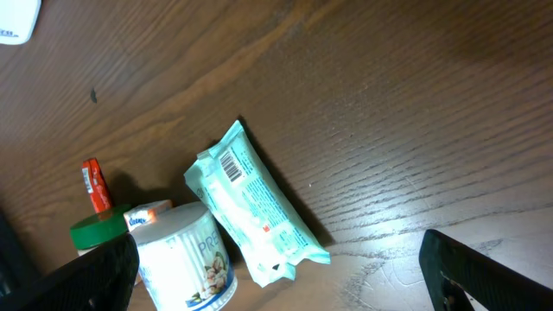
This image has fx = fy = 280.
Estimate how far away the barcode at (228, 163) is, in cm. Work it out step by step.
True size ≈ 2.4 cm
Opposite edges: (223, 154), (237, 178)
Apparent size = sqrt((237 - 223)^2 + (178 - 154)^2) = 28 px
Depth = focal length * true size / apparent size = 280 * 2.4 / 28 = 24.0 cm
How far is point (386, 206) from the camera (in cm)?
20.1
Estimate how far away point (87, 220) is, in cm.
31.8
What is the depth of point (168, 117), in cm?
27.3
